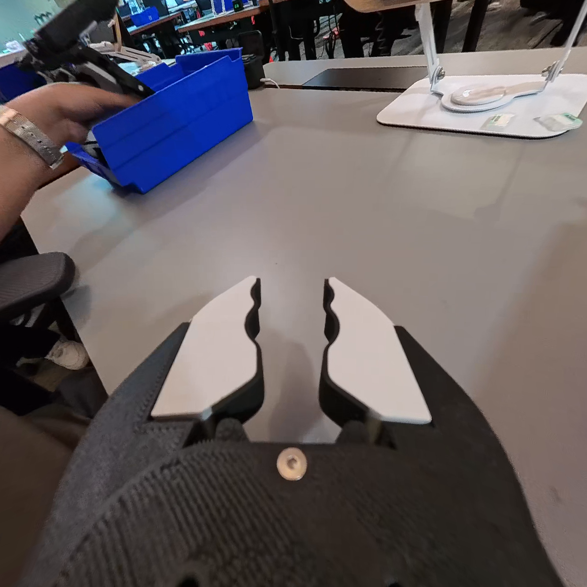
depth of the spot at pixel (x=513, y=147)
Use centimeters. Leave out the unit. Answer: 27.3
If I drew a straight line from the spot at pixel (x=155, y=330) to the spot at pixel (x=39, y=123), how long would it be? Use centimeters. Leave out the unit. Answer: 31.1
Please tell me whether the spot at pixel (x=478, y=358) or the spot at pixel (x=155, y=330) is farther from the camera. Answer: spot at pixel (x=155, y=330)
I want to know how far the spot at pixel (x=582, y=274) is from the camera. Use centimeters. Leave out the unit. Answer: 17.5
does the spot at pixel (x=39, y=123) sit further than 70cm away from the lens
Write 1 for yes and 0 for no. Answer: 0
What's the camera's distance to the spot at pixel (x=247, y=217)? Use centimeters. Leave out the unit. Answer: 30.5
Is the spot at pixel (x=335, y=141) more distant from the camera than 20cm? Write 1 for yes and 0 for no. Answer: 1
